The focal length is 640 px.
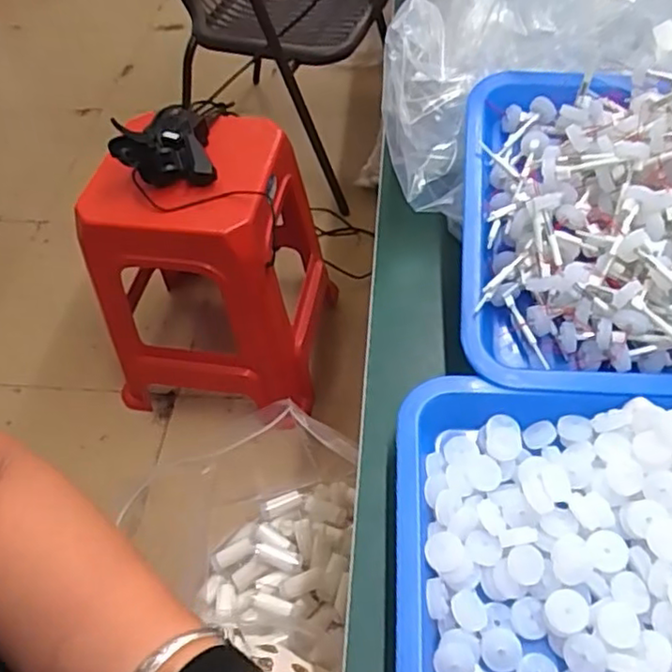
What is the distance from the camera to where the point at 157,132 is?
3.219ft

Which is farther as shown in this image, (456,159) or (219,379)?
(219,379)

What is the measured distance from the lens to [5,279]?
1.711m

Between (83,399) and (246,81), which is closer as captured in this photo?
(83,399)

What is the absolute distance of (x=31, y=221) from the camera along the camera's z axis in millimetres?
1705

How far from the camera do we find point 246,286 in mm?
1029

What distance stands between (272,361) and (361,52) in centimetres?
153.7

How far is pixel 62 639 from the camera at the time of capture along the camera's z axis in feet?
0.909

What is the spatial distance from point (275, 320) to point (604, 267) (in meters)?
0.752

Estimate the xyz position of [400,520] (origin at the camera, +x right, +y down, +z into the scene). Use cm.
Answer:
(3.6, 10.4, 36.0)

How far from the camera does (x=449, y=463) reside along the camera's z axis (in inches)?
15.19

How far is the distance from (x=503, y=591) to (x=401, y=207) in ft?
1.022

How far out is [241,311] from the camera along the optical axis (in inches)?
42.23

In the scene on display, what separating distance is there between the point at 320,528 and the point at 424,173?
15.93 inches

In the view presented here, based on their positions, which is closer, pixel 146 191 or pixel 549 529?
pixel 549 529

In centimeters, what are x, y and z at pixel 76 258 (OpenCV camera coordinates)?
(-67.8, -20.2, 166.6)

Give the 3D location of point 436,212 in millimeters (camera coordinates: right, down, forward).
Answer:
(83, -101, 522)

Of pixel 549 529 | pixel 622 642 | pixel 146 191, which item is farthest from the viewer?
pixel 146 191

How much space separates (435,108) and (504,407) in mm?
254

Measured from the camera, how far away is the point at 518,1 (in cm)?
49.9

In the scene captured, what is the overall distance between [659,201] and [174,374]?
0.937 meters

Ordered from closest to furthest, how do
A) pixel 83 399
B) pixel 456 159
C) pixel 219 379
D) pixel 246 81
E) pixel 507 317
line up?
1. pixel 507 317
2. pixel 456 159
3. pixel 219 379
4. pixel 83 399
5. pixel 246 81

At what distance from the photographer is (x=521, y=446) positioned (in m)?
0.387
